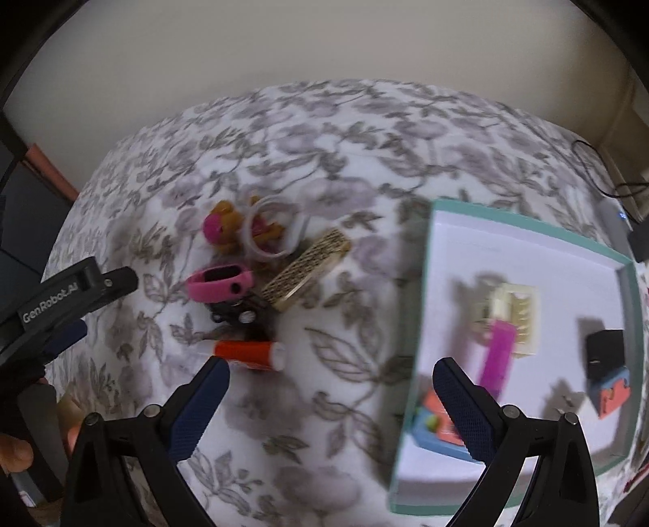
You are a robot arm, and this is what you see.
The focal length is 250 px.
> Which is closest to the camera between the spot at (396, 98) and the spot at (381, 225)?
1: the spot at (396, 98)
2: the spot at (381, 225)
2: the spot at (381, 225)
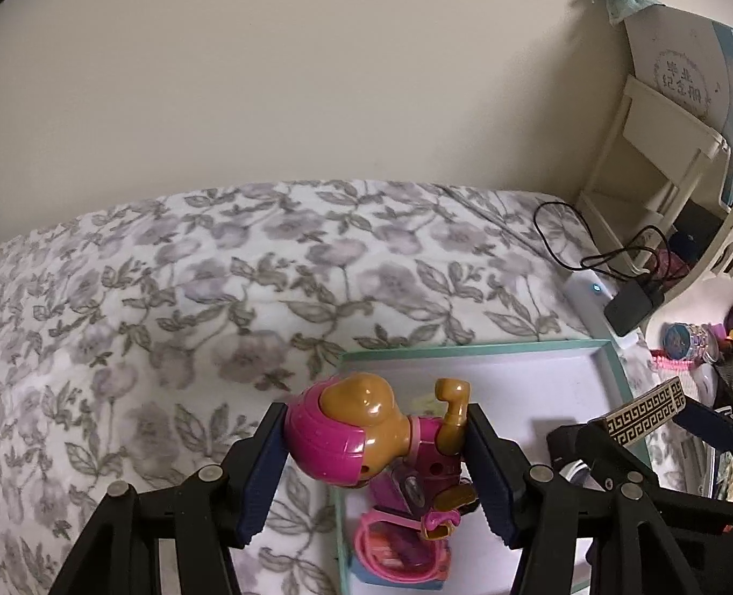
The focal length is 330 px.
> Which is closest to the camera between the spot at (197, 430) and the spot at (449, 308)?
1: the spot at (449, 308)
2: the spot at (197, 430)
2: the spot at (197, 430)
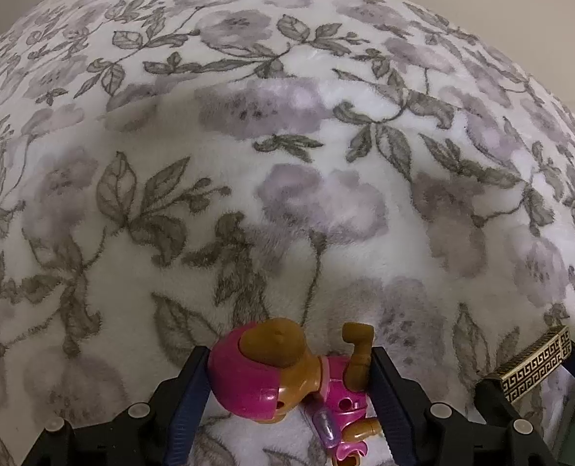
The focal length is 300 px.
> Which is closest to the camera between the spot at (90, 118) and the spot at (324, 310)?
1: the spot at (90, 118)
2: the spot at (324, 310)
2: the spot at (324, 310)
